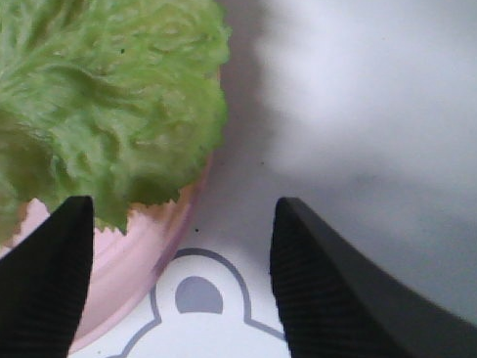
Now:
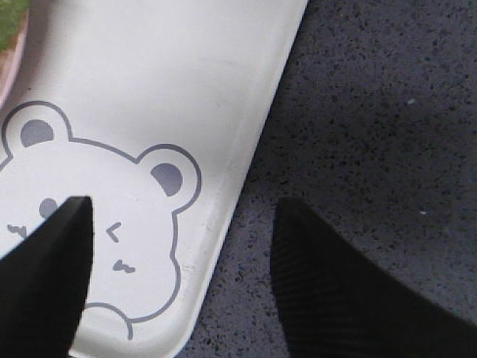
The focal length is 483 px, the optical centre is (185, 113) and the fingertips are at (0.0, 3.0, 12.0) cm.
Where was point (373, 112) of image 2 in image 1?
out of view
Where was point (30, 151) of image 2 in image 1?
[186, 320]
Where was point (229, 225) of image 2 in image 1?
out of view
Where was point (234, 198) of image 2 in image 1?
out of view
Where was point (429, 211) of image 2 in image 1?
out of view
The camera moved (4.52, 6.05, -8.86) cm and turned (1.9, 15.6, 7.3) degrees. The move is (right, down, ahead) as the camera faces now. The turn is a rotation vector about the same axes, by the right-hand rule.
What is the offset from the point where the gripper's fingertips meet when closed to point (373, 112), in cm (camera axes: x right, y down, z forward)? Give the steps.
In image 1: out of view, so can't triangulate
Estimated depth ≈ 23.9 cm
Right of the camera = (x - centre x) * depth / focal length = (373 - 185) * 23.9 / 483 = 9.3 cm
Down from the camera = (y - centre y) * depth / focal length = (112 - 113) * 23.9 / 483 = 0.0 cm
From the fingertips = (right, down, depth) - fingertips = (9.3, 0.0, 23.9) - (0.0, 3.0, 12.0) = (9.3, -3.0, 11.9) cm
Would the fingertips close on that exact spot? no
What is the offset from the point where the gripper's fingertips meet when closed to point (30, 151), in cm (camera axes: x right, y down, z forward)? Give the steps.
In image 1: (186, 320)
Lens distortion: small
Corrected for the turn = (186, 320) rotated by (-1.9, -15.6, -7.3) degrees = (80, 353)
Disparity in y = 353 - 151 = 202 px
Pixels from centre = 353 - 113 = 240 px
Depth = (focal length * move down - pixels from centre * move ahead) / disparity = (483 * 6.05 - 240 * (-8.86)) / 202 = (2922.15 - (-2126.4)) / 202 = 5048.55 / 202 = 25.0 cm
Right of the camera = (x - centre x) * depth / focal length = (30 - 185) * 25.0 / 483 = -8.0 cm
Down from the camera = (y - centre y) * depth / focal length = (151 - 113) * 25.0 / 483 = 2.0 cm
From the fingertips = (right, down, depth) - fingertips = (-8.0, 2.0, 25.0) - (0.0, 3.0, 12.0) = (-8.0, -1.0, 13.0) cm
Would the fingertips close on that exact spot? no
